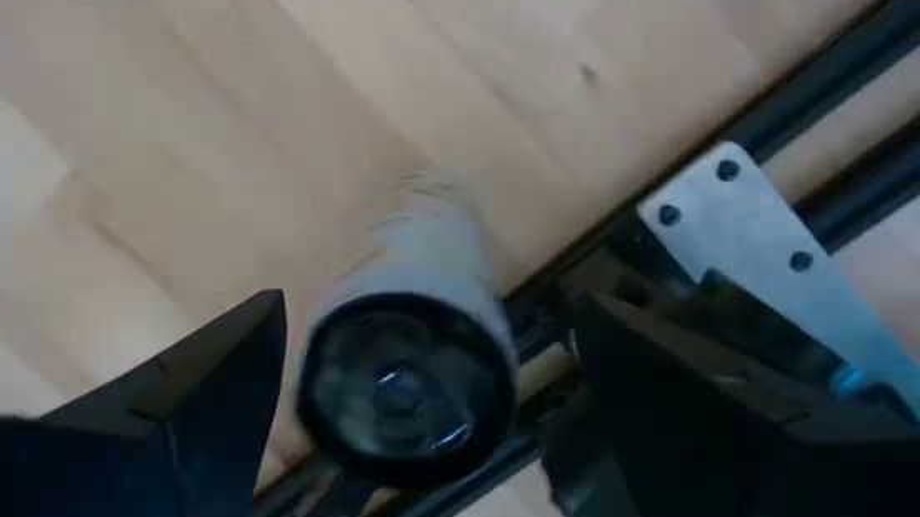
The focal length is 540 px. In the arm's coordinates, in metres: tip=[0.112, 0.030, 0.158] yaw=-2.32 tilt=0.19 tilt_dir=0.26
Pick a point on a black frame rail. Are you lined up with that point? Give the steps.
Black frame rail: at (787, 95)
Spot straight below the gripper: (459, 181)
Offset right in the picture ≈ 0.140 m
Offset up in the picture ≈ 0.042 m
Picture right, in the arm's axes = (cos(yaw), sin(yaw)) = (cos(-2.32), sin(-2.32)) = (-0.681, -0.732)
Picture up, in the arm's axes = (-sin(yaw), cos(yaw)) = (0.732, -0.681)
Move = offset right × picture right + offset up × picture up = 0.140 × (-0.681, -0.732) + 0.042 × (0.732, -0.681) = (-0.065, -0.131) m
Goal = tip + move = (0.112, 0.030) + (-0.065, -0.131) = (0.047, -0.101) m
Distance to move = √((-0.065)² + (-0.131)²) = 0.146 m
Lined up (within 0.02 m)? 0.146 ≥ 0.02, so no
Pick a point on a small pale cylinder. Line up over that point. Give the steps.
Small pale cylinder: at (400, 344)
Spot straight below the gripper: (459, 181)
Offset right in the picture ≈ -0.010 m
Offset up in the picture ≈ -0.013 m
Picture right, in the arm's axes = (cos(yaw), sin(yaw)) = (cos(-2.32), sin(-2.32)) = (-0.681, -0.732)
Picture up, in the arm's axes = (-sin(yaw), cos(yaw)) = (0.732, -0.681)
Move = offset right × picture right + offset up × picture up = -0.010 × (-0.681, -0.732) + (-0.013) × (0.732, -0.681) = (-0.003, 0.016) m
Goal = tip + move = (0.112, 0.030) + (-0.003, 0.016) = (0.109, 0.046) m
Distance to move = √((-0.003)² + 0.016²) = 0.016 m
Lined up already (within 0.02 m)? 0.016 < 0.02, so yes
